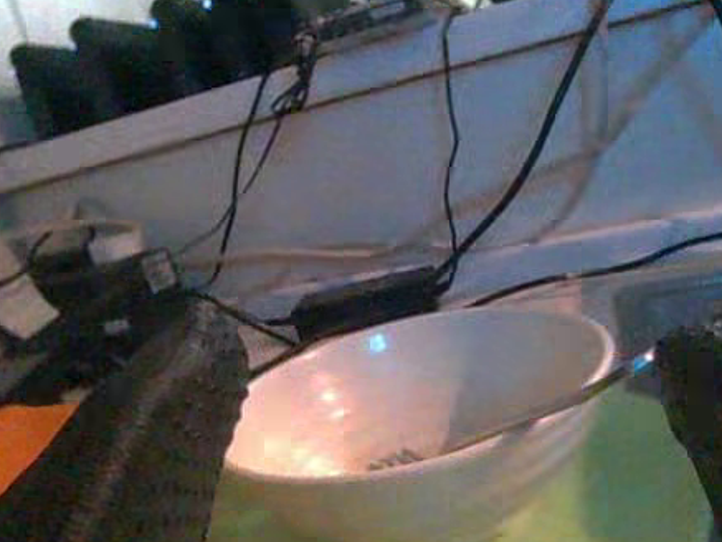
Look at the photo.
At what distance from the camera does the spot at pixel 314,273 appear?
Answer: 0.650 m
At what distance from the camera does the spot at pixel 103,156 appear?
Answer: 0.685 m
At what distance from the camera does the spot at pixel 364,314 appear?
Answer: 0.583 m
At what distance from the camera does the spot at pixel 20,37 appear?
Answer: 0.837 m
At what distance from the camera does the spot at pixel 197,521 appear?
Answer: 0.081 m
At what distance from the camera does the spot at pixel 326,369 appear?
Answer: 0.330 m
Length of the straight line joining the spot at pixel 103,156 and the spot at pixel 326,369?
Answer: 0.458 m
